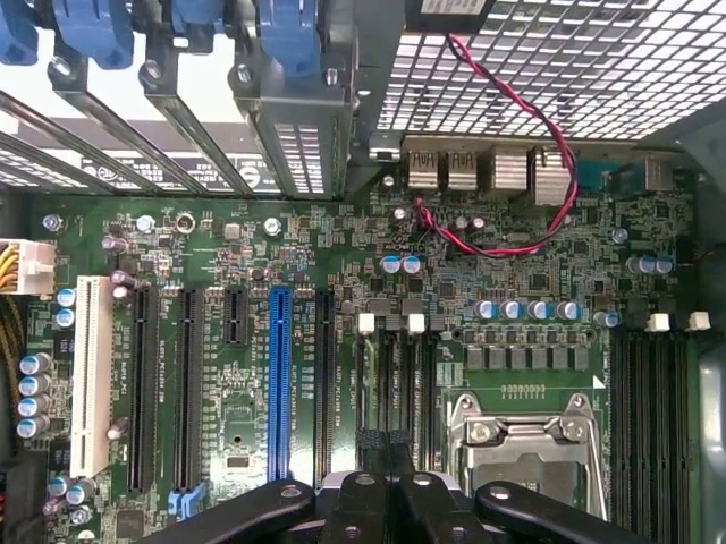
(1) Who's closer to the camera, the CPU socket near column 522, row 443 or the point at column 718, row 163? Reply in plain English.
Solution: Pretty sure it's the point at column 718, row 163.
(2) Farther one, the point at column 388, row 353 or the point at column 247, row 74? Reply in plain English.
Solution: The more distant is the point at column 388, row 353.
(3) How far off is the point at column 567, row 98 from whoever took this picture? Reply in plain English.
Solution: The depth is 14.8 centimeters.
